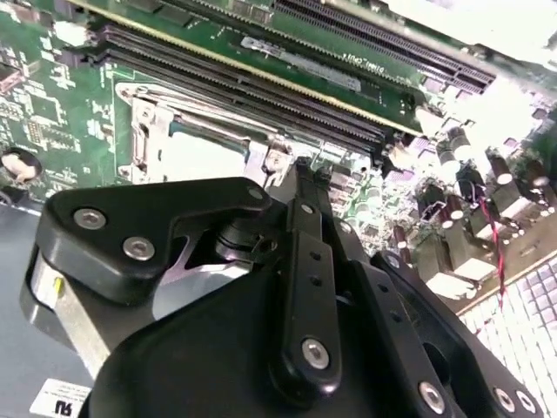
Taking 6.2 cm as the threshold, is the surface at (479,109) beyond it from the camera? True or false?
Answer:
True
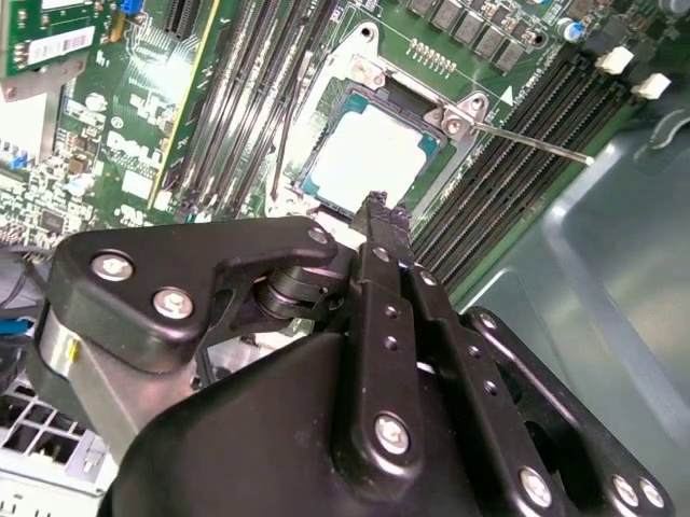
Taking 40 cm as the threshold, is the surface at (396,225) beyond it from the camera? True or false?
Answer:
False
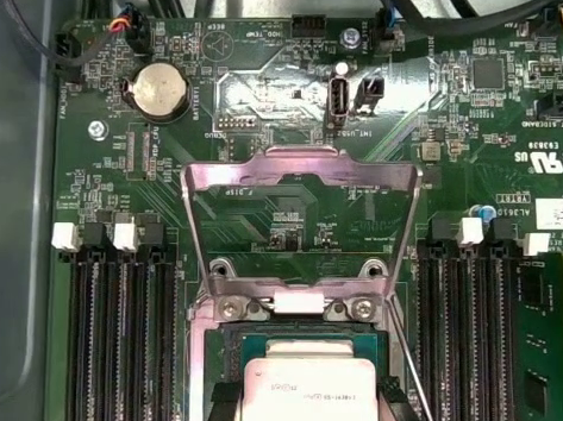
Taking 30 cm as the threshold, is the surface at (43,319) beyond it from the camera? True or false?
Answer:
False
